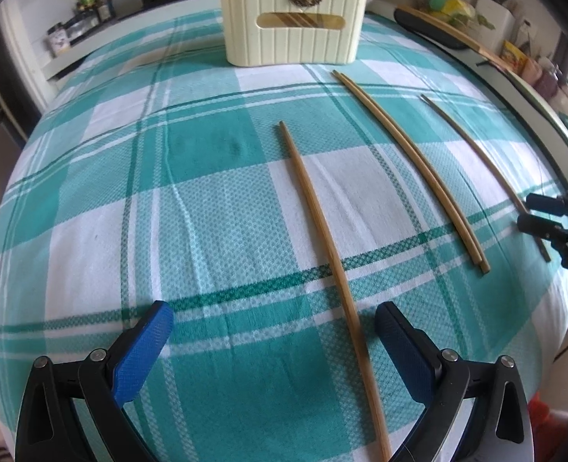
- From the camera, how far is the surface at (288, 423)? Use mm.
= 84
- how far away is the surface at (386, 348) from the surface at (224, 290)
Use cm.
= 8.3
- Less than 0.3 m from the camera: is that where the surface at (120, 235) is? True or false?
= true
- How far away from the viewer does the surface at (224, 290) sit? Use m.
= 0.114
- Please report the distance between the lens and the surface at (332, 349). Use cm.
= 10.2
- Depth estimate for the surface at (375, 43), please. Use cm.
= 30.7
